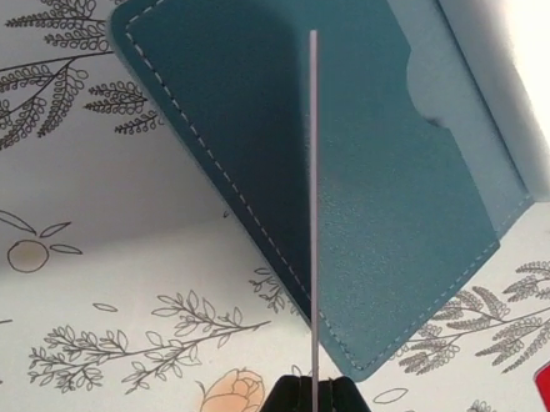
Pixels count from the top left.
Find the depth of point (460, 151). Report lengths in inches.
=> 5.4 inches.
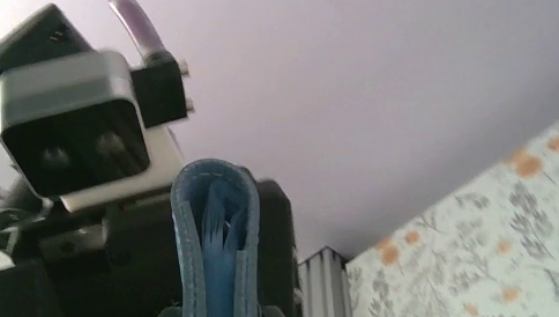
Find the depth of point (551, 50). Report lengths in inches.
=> 24.0 inches.
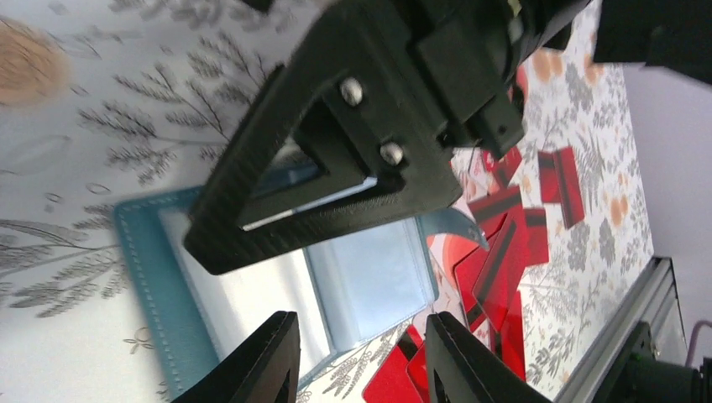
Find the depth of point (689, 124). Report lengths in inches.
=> 22.6 inches.
